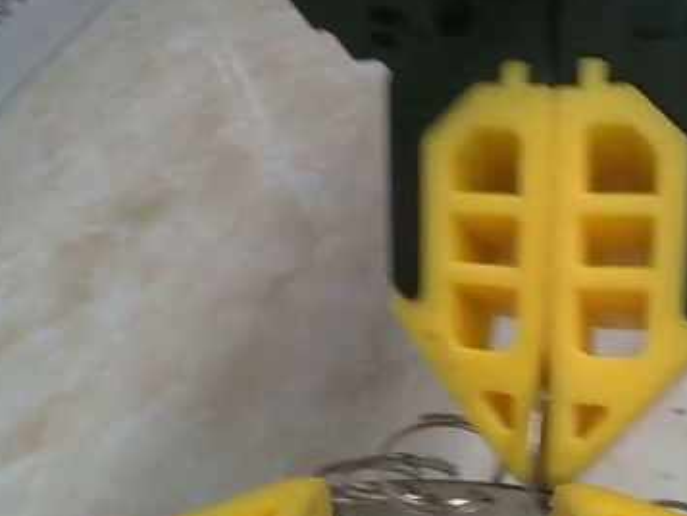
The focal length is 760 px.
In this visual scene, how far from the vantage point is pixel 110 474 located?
0.368m

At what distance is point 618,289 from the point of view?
0.105 metres

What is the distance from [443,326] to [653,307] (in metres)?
0.032

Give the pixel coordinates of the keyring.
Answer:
[430,503]

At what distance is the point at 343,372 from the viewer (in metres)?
0.364

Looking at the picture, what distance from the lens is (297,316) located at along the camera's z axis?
0.398 meters

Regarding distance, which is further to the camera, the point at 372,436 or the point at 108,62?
the point at 108,62

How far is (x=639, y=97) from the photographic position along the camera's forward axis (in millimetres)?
102

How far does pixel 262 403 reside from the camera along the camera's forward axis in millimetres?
367

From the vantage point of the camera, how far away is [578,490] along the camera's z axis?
3.34 inches

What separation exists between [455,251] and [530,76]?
29mm

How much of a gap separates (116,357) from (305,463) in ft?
0.448

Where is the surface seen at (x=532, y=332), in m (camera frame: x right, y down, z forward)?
(0.028, 0.011, 0.111)

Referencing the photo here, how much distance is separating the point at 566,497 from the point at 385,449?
25.1 cm

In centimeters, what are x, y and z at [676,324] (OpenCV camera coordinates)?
(4.7, 1.0, 10.3)

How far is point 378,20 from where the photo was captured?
0.446ft

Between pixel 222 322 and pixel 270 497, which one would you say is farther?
pixel 222 322

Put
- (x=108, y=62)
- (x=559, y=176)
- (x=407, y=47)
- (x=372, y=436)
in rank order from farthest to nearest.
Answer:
(x=108, y=62) > (x=372, y=436) > (x=407, y=47) > (x=559, y=176)
